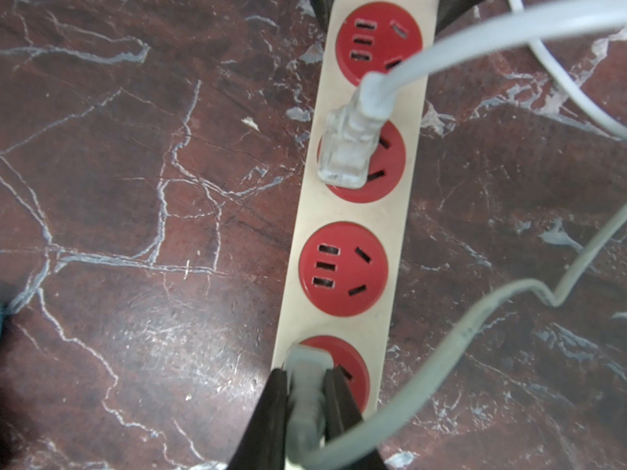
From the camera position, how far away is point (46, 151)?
0.431ft

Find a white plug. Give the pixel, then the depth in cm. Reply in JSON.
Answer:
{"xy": [343, 149], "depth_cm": 9.4}

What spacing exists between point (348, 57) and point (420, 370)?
0.479ft

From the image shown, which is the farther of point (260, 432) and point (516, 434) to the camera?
point (516, 434)

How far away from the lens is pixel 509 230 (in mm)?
149

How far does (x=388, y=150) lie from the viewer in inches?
4.35

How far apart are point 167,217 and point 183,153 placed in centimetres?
3.2

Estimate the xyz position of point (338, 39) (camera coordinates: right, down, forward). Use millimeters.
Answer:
(10, -77, 111)

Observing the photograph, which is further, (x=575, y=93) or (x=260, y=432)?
(x=575, y=93)

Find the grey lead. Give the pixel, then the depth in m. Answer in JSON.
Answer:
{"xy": [464, 326], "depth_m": 0.146}

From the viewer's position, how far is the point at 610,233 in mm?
154

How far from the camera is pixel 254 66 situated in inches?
5.51

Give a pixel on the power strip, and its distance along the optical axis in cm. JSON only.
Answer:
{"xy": [351, 212], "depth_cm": 11.3}

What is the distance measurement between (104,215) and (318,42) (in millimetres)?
142

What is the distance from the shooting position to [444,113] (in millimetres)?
148

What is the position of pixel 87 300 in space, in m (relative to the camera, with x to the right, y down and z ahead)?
(-0.116, 0.032, 0.132)

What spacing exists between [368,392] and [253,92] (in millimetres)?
146

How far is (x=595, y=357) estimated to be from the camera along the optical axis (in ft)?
0.50

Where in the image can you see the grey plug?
(308, 363)

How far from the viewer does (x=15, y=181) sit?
0.13 metres
